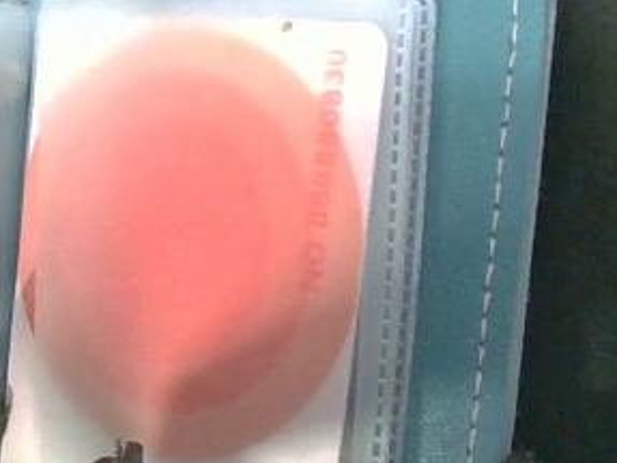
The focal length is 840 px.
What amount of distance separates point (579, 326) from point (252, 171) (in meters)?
0.04

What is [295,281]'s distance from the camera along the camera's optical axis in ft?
0.31

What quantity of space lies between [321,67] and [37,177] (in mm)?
43

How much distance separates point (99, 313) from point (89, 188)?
0.052 ft

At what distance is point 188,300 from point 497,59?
0.148 feet

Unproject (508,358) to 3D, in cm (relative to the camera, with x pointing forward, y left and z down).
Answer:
(9.0, -2.1, 1.3)

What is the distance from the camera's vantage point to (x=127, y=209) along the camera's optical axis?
0.342ft

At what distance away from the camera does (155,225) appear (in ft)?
0.34

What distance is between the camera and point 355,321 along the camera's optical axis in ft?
0.31

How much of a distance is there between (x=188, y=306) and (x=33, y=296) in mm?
25

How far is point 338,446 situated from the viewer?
94 millimetres

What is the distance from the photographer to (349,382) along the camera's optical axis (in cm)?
9.4

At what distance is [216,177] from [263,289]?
0.01 metres

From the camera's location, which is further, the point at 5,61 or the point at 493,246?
the point at 5,61

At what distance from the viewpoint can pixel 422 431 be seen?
3.62 inches

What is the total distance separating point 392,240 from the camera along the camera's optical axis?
0.09m

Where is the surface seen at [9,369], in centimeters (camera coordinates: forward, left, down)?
(11.5, 4.1, 1.9)

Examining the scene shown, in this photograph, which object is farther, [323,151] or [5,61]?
[5,61]

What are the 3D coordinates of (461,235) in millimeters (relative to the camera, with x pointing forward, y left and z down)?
(91, -16, 0)

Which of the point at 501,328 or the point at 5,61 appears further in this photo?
the point at 5,61

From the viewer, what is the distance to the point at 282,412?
0.10 metres
